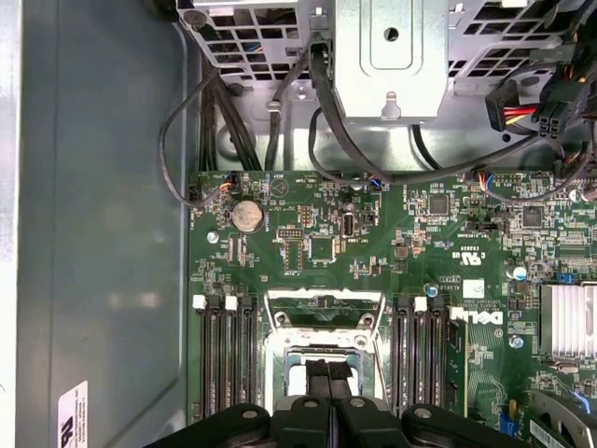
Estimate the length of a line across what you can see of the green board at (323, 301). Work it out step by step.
Physical size ≈ 21.9 cm
Endpoints: (189, 297), (540, 308)
Size in the image = sqrt((540 - 189)^2 + (308 - 297)^2) = 351 px
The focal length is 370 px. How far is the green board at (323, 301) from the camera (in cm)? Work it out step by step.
Depth = focal length * physical size / size in the image = 370 * 21.9 / 351 = 23.1 cm
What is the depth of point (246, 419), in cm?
10.3
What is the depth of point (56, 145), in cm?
12.8
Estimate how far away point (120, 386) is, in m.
0.17
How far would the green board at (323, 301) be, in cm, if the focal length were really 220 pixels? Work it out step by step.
Depth = focal length * physical size / size in the image = 220 * 21.9 / 351 = 13.7 cm
